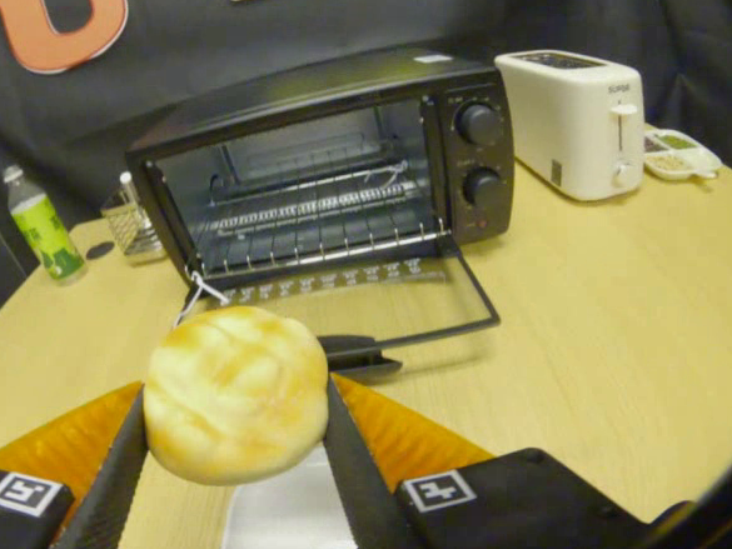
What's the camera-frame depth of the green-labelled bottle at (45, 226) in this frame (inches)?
approx. 16 inches
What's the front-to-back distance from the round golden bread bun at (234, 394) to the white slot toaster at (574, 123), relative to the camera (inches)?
approx. 10 inches
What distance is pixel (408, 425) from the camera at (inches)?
approx. 5 inches
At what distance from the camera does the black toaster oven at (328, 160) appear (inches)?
approx. 21 inches
